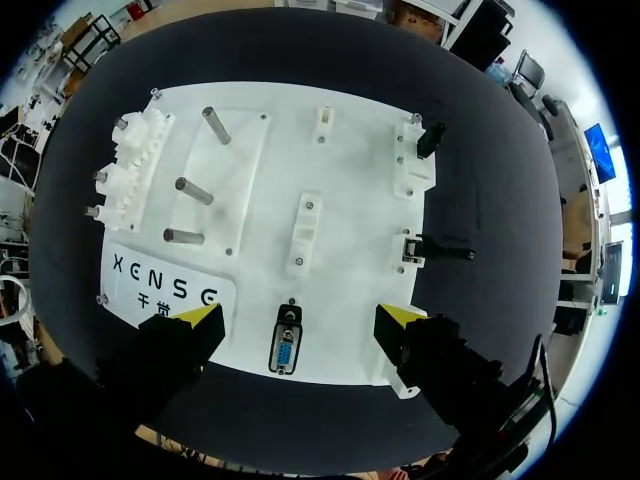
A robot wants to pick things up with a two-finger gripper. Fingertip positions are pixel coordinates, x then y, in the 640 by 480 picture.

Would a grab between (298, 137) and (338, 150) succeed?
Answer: No

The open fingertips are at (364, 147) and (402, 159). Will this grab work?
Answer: No

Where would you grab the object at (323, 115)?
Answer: [[303, 121], [344, 129]]

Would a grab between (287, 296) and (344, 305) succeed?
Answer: No

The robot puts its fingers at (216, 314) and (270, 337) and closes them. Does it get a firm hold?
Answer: No

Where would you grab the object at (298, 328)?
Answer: [[258, 326], [315, 335]]

